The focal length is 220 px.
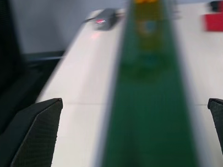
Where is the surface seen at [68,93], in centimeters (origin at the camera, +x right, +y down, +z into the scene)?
(-7.9, 1.8, 40.5)

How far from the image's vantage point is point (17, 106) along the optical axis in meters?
0.579

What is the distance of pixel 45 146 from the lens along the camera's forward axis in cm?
7.9

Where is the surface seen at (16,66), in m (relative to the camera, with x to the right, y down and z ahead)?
(-0.346, -0.063, 0.800)

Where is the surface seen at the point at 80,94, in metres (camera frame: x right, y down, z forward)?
(-0.055, 0.020, 0.392)

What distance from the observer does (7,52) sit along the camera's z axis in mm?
775

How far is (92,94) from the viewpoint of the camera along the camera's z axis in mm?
383

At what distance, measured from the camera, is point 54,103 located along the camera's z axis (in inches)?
3.65

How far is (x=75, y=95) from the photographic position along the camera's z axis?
39.4cm

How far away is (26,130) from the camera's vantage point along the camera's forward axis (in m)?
0.067

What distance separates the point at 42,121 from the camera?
7.8 cm

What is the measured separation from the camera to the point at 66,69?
1.565 feet
